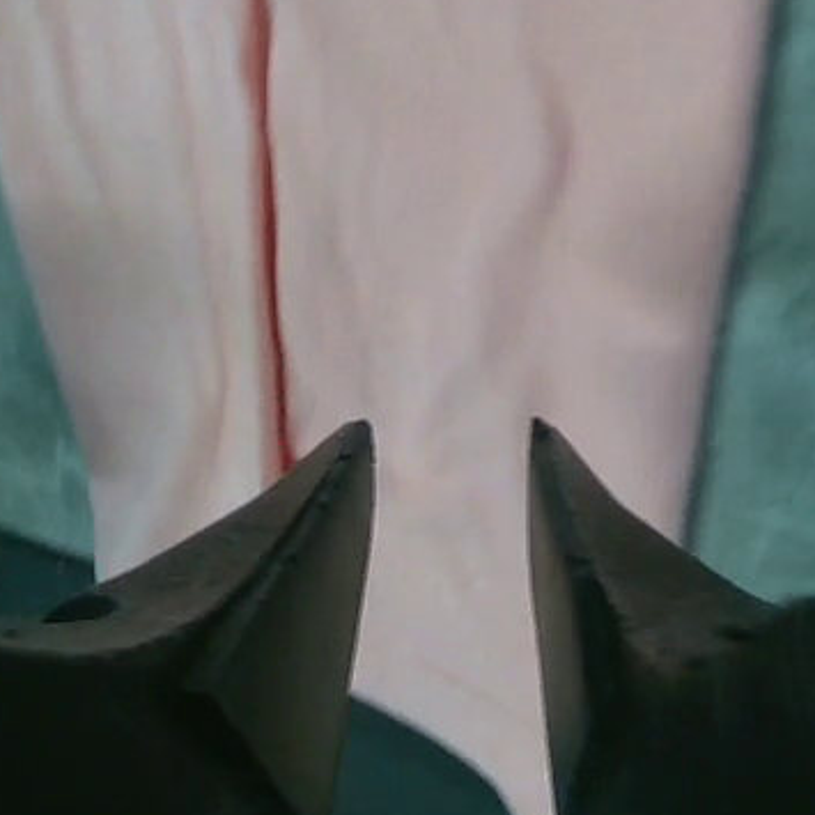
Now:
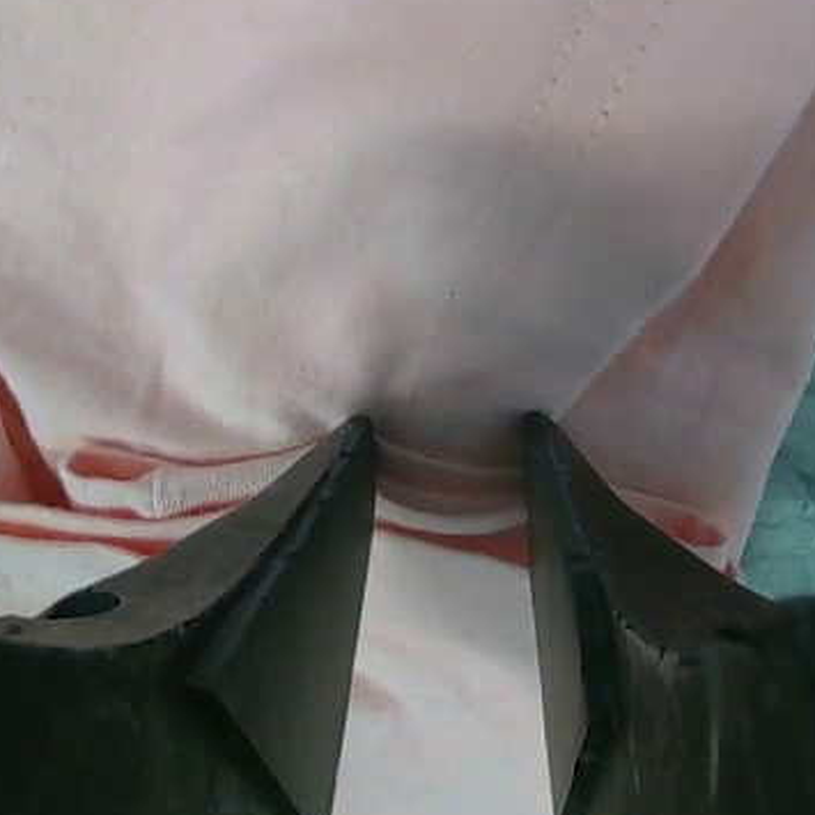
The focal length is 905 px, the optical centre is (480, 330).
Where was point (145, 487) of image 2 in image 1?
out of view
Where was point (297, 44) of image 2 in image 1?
out of view
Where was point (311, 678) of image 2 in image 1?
on the gripper
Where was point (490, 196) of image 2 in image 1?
out of view
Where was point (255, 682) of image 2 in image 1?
on the gripper
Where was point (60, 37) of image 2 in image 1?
out of view
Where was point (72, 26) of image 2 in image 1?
out of view
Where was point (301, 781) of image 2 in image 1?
on the gripper
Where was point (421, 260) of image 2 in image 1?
out of view
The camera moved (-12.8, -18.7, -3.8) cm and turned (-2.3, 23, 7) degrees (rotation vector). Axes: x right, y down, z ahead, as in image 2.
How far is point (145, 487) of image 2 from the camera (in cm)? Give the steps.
In image 1: out of view, so can't triangulate
Estimated depth ~ 15.5 cm
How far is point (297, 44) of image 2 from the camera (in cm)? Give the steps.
In image 1: out of view, so can't triangulate
Estimated depth ~ 12.1 cm
